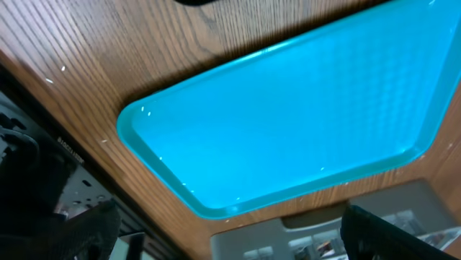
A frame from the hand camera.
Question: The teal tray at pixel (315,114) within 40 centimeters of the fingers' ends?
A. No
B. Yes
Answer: B

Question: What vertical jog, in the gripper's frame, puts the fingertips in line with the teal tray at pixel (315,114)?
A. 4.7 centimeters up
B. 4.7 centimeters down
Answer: B

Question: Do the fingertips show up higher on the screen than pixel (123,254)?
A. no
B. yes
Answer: B

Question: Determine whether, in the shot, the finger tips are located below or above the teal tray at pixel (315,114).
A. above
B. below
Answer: B

